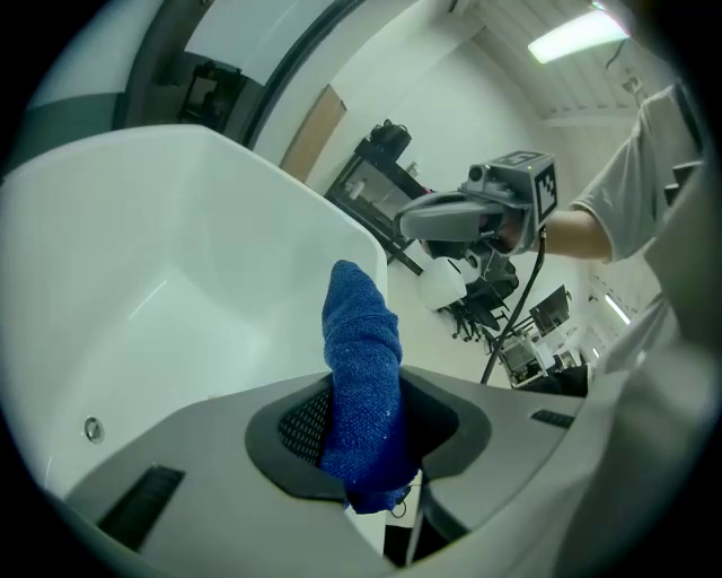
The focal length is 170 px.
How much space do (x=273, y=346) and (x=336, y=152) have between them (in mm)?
1765

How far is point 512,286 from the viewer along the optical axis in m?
2.067

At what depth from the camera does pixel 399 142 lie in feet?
3.723

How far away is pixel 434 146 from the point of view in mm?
1398

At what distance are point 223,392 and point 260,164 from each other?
2.157ft

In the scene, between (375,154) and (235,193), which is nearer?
(235,193)

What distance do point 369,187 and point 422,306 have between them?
1490 mm

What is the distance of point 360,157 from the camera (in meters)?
1.191

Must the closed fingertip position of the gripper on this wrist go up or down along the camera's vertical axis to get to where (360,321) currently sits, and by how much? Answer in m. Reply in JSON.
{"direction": "up", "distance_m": 0.035}

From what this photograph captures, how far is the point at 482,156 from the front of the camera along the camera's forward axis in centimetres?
137.4

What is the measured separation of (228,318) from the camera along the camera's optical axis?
1.595ft

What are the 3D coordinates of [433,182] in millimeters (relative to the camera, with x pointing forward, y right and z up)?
(1649, 794, 1220)

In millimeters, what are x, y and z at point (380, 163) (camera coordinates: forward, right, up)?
(1199, 143, 1043)

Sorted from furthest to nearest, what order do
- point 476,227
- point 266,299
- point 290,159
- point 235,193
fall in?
1. point 290,159
2. point 266,299
3. point 235,193
4. point 476,227

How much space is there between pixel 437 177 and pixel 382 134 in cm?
83.8

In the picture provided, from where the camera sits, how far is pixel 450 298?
5.908ft

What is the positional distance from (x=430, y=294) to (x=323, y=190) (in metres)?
1.674

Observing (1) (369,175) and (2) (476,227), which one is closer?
(2) (476,227)

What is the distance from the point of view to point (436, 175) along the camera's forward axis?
159.7 centimetres

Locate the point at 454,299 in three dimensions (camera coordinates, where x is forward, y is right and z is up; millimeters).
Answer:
(1801, 1033, -108)

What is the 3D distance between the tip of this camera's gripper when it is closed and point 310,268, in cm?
40.2

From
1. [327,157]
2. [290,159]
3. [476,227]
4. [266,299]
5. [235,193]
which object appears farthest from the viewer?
[327,157]

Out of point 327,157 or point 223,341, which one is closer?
point 223,341

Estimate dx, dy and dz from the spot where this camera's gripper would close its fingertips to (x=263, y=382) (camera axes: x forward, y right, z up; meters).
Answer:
(0.324, -0.310, -0.225)

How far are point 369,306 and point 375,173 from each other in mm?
1891

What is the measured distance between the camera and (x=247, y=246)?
1.391 feet

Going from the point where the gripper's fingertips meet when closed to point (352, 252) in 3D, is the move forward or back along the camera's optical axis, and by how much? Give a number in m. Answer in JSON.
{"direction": "forward", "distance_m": 0.329}
